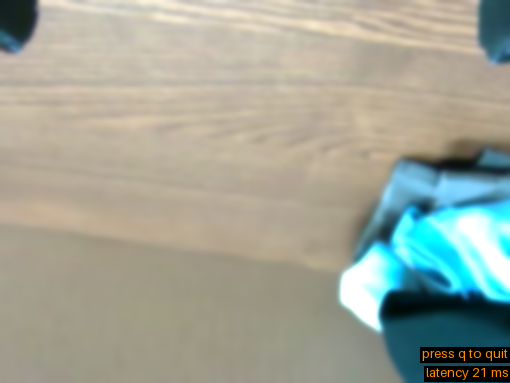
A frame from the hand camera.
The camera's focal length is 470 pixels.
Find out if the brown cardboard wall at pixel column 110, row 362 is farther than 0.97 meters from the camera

no

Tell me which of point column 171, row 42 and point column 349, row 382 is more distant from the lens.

point column 349, row 382

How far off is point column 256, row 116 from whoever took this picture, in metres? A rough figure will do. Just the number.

0.38

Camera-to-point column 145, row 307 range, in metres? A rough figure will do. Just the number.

0.58

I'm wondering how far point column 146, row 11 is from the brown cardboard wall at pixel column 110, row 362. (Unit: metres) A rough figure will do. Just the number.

0.41

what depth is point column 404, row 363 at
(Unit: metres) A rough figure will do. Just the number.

0.39

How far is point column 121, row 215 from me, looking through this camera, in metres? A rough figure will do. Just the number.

0.56

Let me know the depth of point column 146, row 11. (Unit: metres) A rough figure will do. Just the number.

0.30

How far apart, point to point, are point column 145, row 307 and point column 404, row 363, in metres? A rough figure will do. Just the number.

0.32

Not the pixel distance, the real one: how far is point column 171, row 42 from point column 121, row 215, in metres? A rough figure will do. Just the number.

0.29

